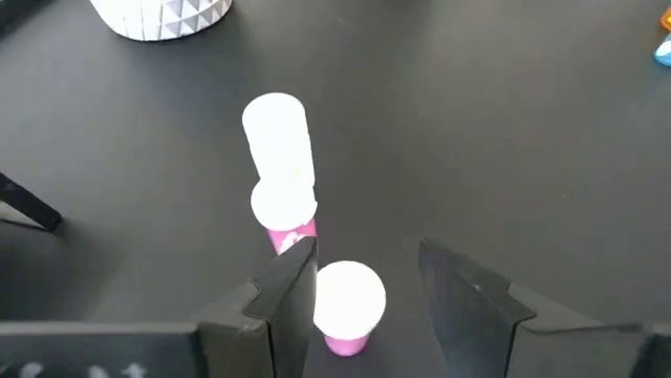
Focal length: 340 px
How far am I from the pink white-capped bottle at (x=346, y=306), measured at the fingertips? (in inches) around 0.9 inches
